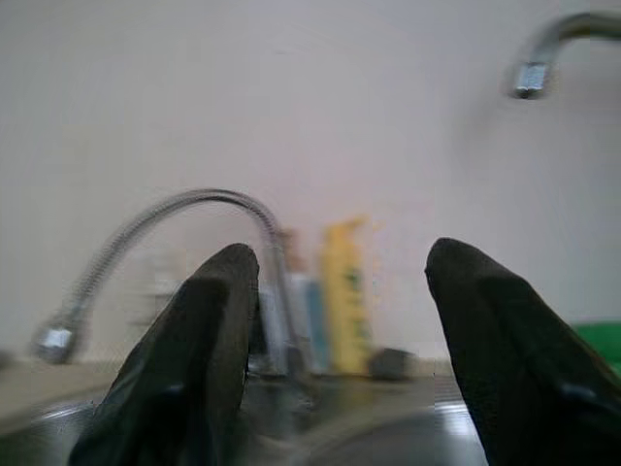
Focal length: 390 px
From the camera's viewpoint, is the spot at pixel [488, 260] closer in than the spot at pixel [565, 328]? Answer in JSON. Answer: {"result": false}
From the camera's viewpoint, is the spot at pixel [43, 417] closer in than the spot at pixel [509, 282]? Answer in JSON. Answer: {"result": false}
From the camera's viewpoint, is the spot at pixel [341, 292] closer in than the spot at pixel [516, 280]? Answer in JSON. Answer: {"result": false}
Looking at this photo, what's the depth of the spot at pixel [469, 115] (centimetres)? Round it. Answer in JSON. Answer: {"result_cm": 50}
